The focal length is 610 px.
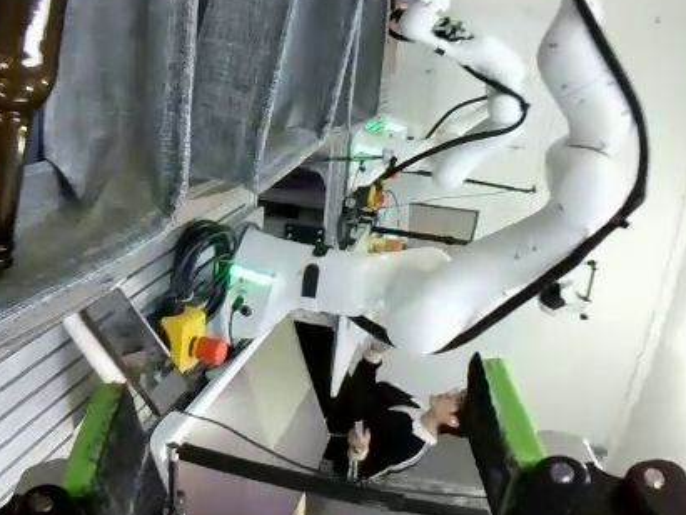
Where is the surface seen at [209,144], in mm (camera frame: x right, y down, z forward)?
(-93, -79, 409)

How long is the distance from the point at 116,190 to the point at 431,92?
324.9 cm

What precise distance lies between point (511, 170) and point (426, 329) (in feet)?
8.537

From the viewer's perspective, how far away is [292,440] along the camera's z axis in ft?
3.887

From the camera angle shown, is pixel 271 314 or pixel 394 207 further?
pixel 394 207

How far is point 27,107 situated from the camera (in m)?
0.238

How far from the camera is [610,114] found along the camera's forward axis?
721mm

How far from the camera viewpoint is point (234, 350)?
1.071 m

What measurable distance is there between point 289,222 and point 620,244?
7.218 feet

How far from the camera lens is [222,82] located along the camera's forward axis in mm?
388

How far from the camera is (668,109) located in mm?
3035

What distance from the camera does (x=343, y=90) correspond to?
2.382 feet

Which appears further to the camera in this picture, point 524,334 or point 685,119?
point 524,334

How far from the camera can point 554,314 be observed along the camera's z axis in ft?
11.894

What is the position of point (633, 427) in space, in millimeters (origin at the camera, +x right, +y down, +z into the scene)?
(1907, 1110, 3531)

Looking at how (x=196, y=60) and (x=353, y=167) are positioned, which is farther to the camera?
(x=353, y=167)

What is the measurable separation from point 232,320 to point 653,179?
3.019 meters

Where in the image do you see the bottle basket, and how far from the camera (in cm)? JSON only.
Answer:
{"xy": [134, 19], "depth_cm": 31.4}
